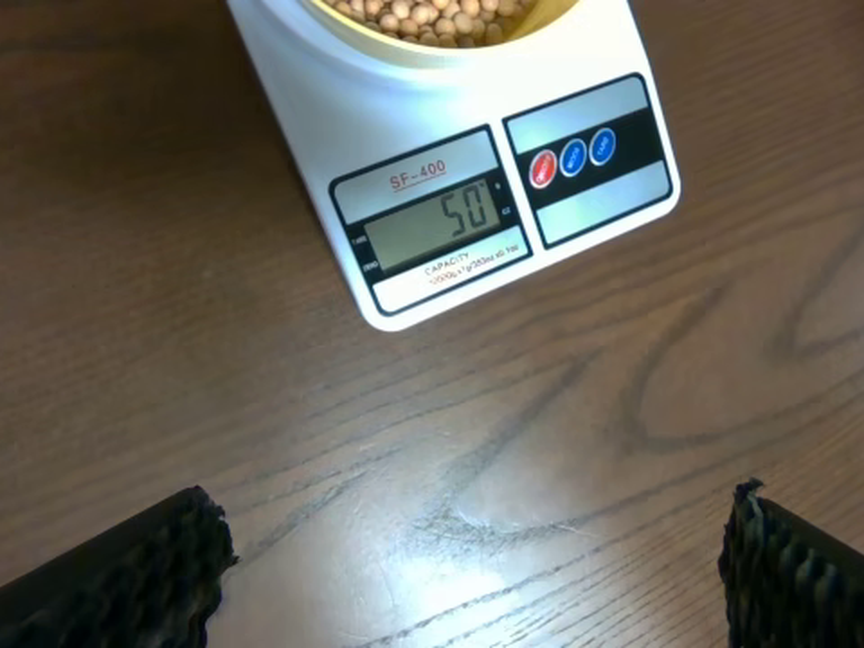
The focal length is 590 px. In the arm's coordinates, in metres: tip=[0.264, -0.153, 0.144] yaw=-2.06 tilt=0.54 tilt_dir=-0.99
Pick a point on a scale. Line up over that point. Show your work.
Scale: pixel (485, 159)
Where the gripper would land: (375, 409)
Error right in the picture ≈ 0.037 m
Error up in the picture ≈ 0.100 m
Picture right, in the arm's axes = (cos(yaw), sin(yaw)) = (cos(-2.06), sin(-2.06)) = (-0.470, -0.883)
Picture up, in the arm's axes = (-sin(yaw), cos(yaw)) = (0.883, -0.470)
Move = error right · picture right + error up · picture up = 0.037 · (-0.470, -0.883) + 0.100 · (0.883, -0.470) = (0.071, -0.080) m
Target = tip + move = (0.264, -0.153) + (0.071, -0.080) = (0.335, -0.233) m
Distance to move = √(0.071² + (-0.080)²) = 0.107 m
Lined up to begin with (within 0.02 m)? 0.107 ≥ 0.02, so no
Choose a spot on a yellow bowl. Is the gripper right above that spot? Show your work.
Yellow bowl: pixel (393, 51)
Where the gripper would land: (375, 409)
Error right in the picture ≈ -0.003 m
Error up in the picture ≈ 0.119 m
Picture right, in the arm's axes = (cos(yaw), sin(yaw)) = (cos(-2.06), sin(-2.06)) = (-0.470, -0.883)
Picture up, in the arm's axes = (-sin(yaw), cos(yaw)) = (0.883, -0.470)
Move = error right · picture right + error up · picture up = -0.003 · (-0.470, -0.883) + 0.119 · (0.883, -0.470) = (0.106, -0.053) m
Target = tip + move = (0.264, -0.153) + (0.106, -0.053) = (0.370, -0.206) m
Distance to move = √(0.106² + (-0.053)²) = 0.119 m
Lined up (within 0.02 m)? 0.119 ≥ 0.02, so no
